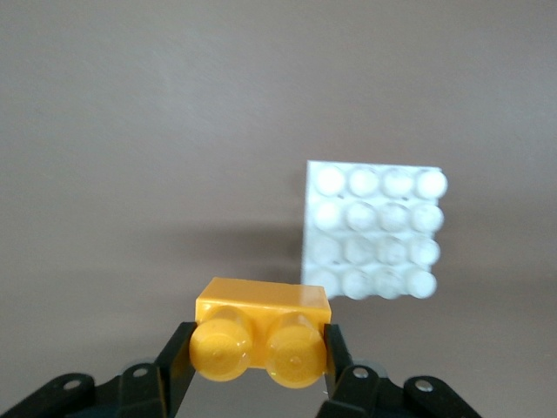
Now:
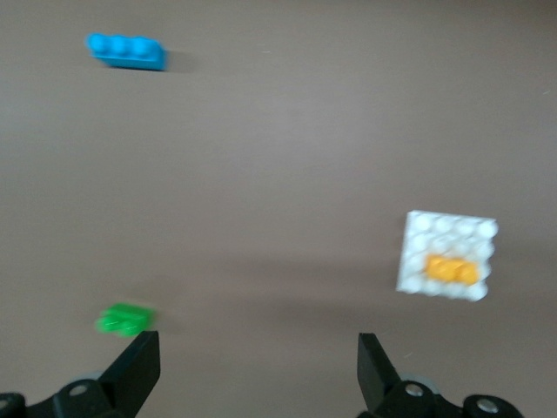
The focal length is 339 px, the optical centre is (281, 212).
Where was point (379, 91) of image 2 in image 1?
out of view
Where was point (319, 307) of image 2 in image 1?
hidden
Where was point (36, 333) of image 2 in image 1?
out of view
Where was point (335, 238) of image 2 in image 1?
[188, 220]
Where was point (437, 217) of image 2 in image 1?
[353, 169]
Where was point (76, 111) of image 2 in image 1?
out of view
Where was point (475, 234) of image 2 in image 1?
[414, 195]
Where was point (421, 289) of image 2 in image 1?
[341, 288]
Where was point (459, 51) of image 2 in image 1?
out of view
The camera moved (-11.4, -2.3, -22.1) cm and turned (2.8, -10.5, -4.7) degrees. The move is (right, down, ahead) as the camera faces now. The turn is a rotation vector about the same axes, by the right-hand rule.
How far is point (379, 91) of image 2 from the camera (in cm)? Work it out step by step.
In image 1: out of view, so can't triangulate
Estimated depth ≈ 51.2 cm
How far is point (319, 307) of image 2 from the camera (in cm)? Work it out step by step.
In image 1: hidden, so can't triangulate
Estimated depth ≈ 54.9 cm
